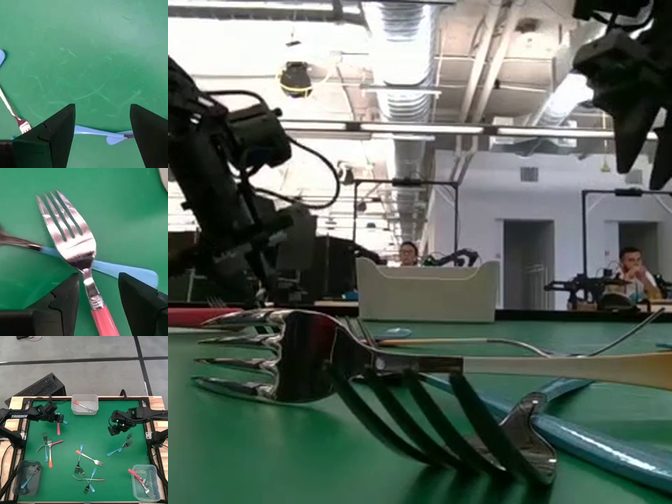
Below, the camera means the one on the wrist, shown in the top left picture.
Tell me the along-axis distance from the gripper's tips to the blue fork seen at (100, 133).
5.0in

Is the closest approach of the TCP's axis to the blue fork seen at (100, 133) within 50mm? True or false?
false

